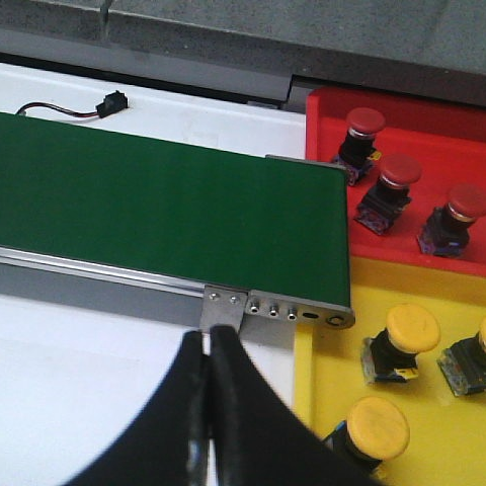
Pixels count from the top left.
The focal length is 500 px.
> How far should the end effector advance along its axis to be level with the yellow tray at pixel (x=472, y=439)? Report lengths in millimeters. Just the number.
206
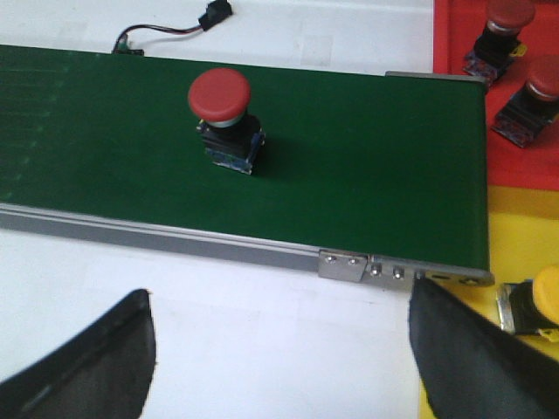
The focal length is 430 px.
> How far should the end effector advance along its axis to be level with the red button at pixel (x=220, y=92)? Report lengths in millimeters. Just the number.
167
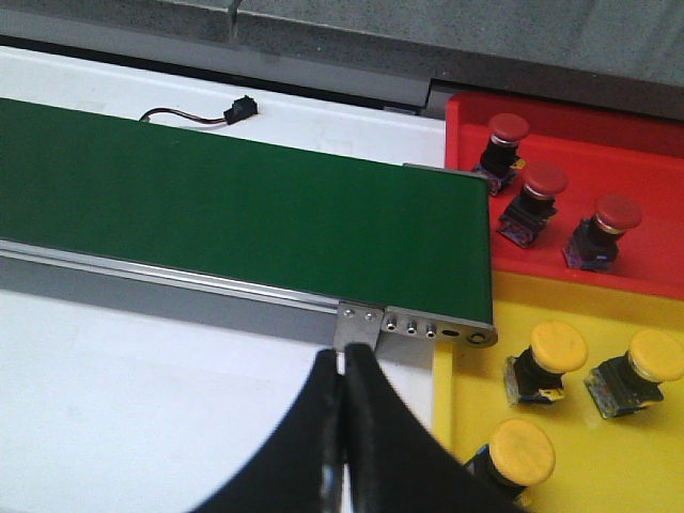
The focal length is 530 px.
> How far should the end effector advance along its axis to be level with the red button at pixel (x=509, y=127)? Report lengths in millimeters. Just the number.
407
